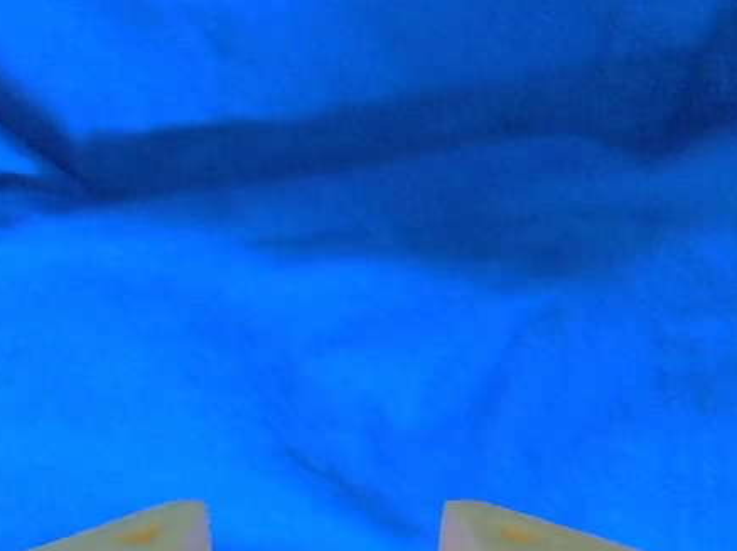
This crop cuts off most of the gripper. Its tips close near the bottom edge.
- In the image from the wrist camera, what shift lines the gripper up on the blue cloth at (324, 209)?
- 1 millimetre to the right / 19 millimetres up.
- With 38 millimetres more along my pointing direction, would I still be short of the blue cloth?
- Yes.
